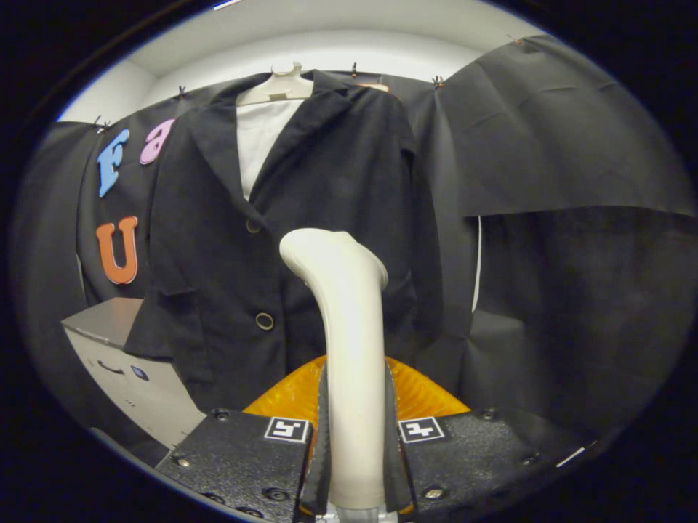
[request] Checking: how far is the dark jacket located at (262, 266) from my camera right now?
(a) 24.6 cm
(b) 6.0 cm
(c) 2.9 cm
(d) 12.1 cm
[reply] (a) 24.6 cm
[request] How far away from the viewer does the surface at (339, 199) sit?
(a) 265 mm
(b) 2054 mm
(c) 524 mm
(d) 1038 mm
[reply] (a) 265 mm
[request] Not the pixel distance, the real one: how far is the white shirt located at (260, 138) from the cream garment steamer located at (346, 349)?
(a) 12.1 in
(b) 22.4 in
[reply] (a) 12.1 in
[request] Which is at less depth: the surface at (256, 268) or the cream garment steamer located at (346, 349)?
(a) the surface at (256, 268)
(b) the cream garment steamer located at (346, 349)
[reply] (b) the cream garment steamer located at (346, 349)
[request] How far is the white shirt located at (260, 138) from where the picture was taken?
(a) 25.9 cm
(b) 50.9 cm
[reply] (a) 25.9 cm
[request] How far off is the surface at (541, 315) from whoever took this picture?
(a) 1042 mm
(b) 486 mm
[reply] (b) 486 mm
